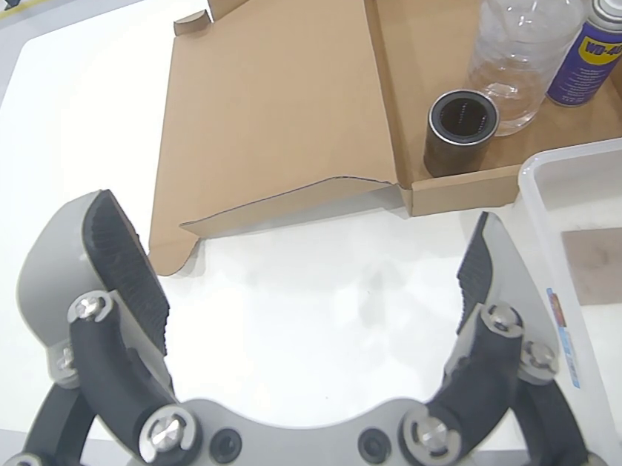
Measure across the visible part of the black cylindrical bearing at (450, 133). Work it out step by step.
Real size ≈ 4.5 cm
Opposite edges: (427, 131), (490, 139)
Size in pixels = sqrt((490 - 427)^2 + (139 - 131)^2) = 64 px
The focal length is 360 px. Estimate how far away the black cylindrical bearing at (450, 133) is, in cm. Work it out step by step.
Distance = focal length * real size / size in pixels = 360 * 4.5 / 64 = 25.3 cm
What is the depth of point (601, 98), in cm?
31.3
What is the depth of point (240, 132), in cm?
37.3
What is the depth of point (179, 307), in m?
0.351
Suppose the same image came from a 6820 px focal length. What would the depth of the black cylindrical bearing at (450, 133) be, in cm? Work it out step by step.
Distance = focal length * real size / size in pixels = 6820 * 4.5 / 64 = 479.5 cm
